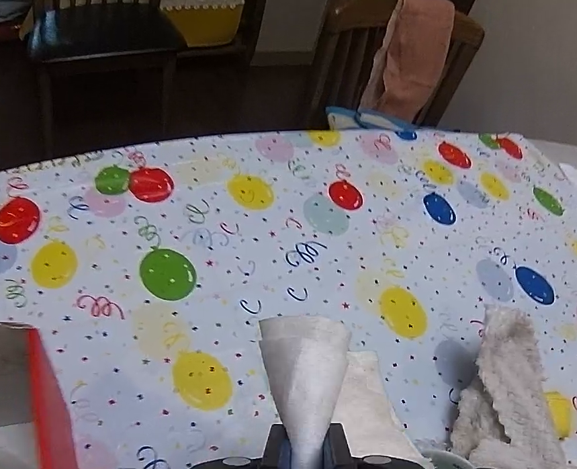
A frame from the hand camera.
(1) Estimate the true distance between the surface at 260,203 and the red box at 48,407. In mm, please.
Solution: 288
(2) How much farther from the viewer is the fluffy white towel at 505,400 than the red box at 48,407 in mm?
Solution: 125
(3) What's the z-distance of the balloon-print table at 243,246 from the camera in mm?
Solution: 418
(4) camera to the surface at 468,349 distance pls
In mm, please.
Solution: 399
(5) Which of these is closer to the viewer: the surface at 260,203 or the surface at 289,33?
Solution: surface at 260,203
